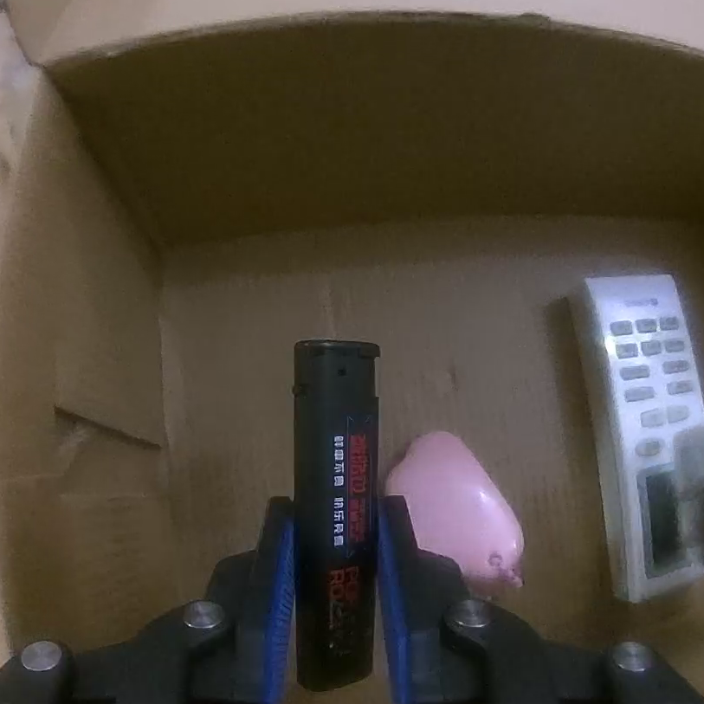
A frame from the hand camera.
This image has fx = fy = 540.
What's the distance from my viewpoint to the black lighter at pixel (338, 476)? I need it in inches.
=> 4.3 in.
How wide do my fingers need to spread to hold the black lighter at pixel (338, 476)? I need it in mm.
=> 18 mm.
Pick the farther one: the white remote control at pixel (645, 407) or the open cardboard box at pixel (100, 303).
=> The white remote control.
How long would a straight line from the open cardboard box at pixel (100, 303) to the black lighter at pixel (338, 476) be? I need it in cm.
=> 8.6 cm.
